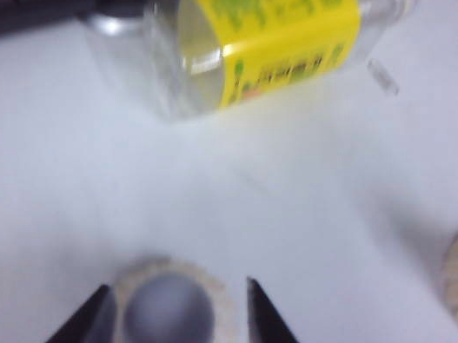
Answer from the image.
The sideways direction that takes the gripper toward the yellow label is right.
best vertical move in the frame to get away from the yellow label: down
